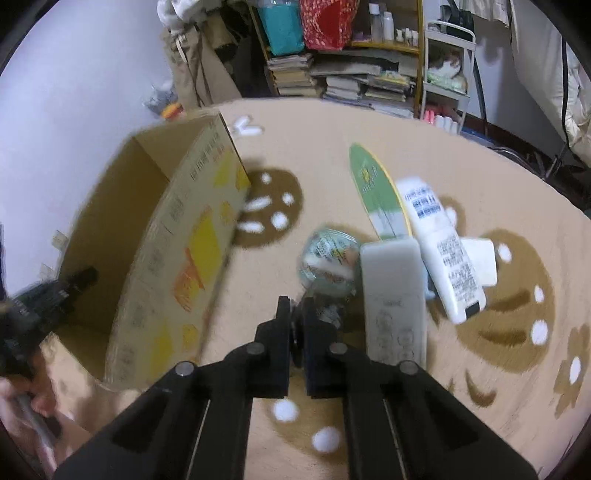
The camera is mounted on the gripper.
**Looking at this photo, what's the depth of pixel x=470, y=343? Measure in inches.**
Its depth is about 5.8 in.

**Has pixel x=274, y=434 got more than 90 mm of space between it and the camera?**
yes

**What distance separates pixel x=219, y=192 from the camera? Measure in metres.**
Pixel x=219, y=192 sits about 0.207 m away.

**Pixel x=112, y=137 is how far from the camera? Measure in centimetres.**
Maybe 79.7 cm.

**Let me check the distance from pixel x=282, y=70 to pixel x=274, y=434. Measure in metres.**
Roughly 1.173 m in a straight line.

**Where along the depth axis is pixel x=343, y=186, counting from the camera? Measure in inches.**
Its depth is about 9.9 in.

